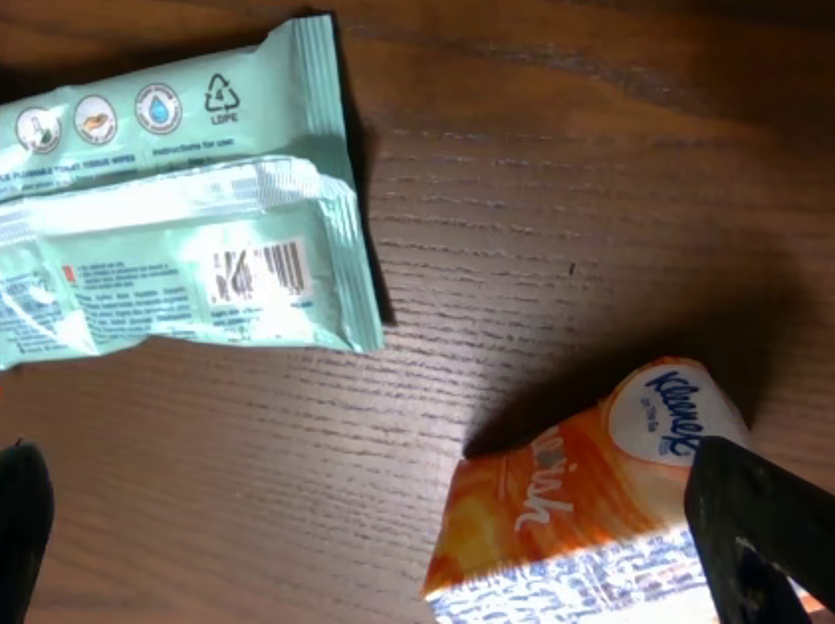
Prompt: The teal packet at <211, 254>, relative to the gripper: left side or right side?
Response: left

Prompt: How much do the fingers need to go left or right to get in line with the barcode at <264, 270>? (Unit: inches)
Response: left 1

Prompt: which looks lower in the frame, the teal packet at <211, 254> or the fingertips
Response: the fingertips

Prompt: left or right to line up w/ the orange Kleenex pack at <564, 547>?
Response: right

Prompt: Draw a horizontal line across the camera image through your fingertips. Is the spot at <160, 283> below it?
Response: no

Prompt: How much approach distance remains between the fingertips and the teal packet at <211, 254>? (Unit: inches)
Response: 3

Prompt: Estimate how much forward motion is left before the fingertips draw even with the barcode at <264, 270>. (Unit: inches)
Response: 3

